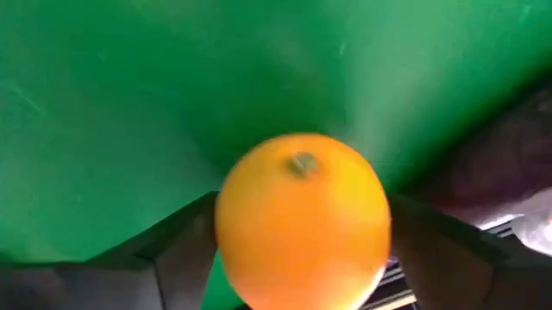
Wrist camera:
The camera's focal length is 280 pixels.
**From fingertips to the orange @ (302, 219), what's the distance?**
3.4cm

